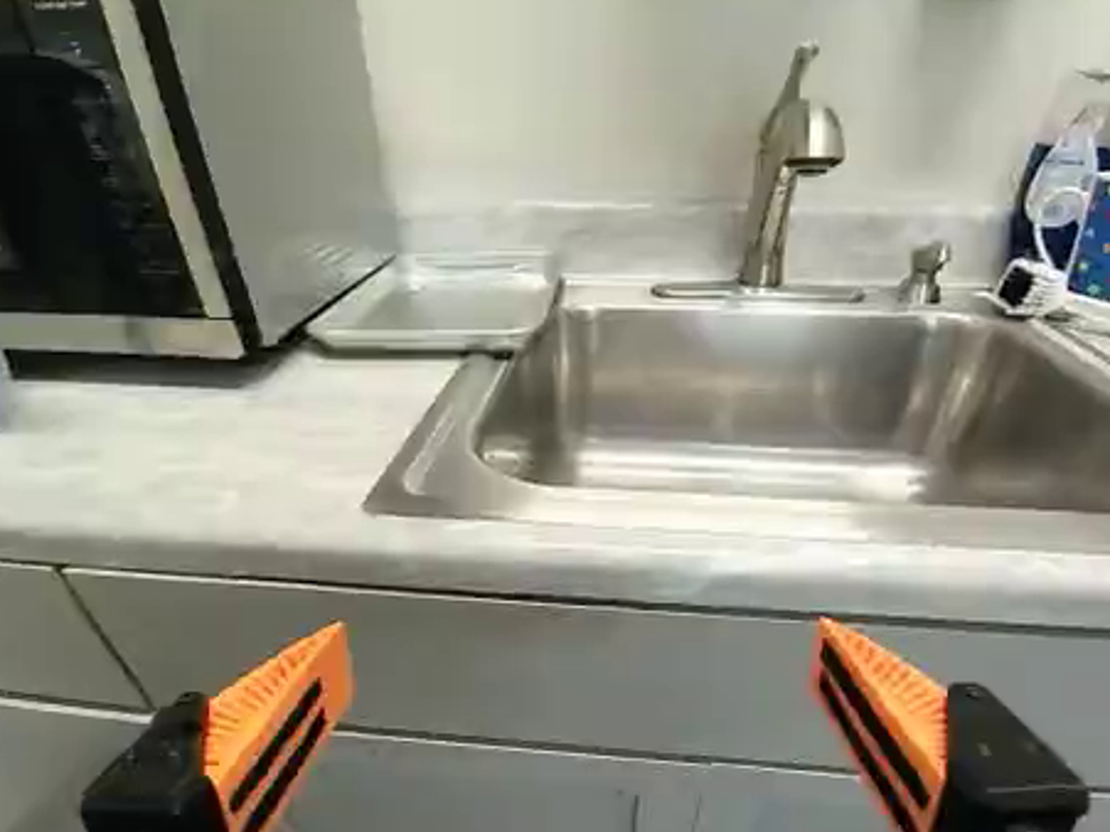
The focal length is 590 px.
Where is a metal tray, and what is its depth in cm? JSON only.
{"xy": [431, 301], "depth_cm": 72.6}
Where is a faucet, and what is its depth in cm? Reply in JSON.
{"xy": [803, 136], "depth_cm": 49.0}
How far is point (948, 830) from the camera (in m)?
0.115
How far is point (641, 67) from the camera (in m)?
0.712
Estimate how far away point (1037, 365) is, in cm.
59.7
